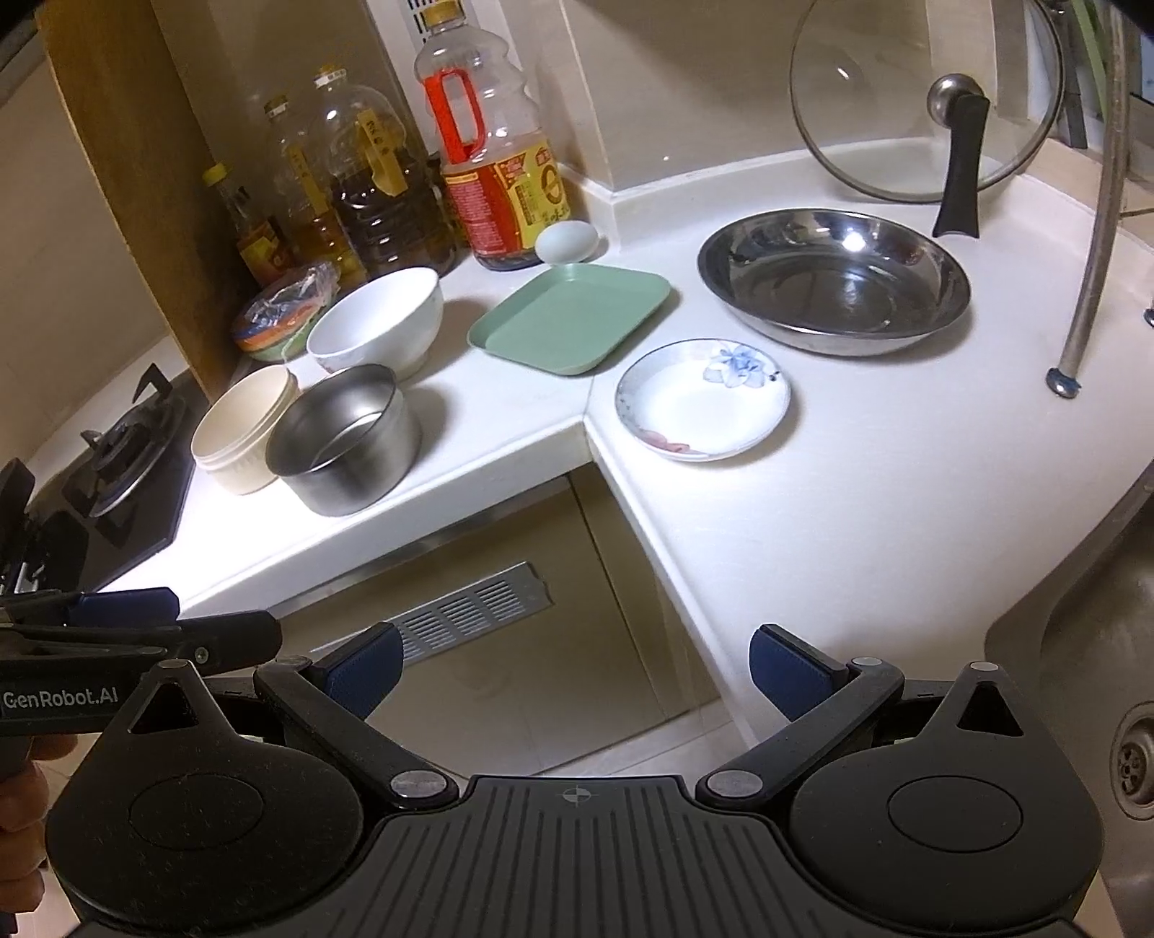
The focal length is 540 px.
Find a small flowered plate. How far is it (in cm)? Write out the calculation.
Location: (704, 401)
Endpoints: (614, 400), (790, 400)
Size in pixels = 790 - 614 = 176 px
Physical size ~ 10.4 cm
Distance from the camera = focal length * physical size / size in pixels = 540 * 10.4 / 176 = 31.9 cm
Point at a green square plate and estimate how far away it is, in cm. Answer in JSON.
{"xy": [570, 318], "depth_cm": 42.4}
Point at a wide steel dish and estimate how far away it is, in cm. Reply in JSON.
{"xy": [834, 278], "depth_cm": 37.5}
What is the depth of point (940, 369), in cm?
29.7
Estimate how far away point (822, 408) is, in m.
0.301
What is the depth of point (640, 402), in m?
0.327
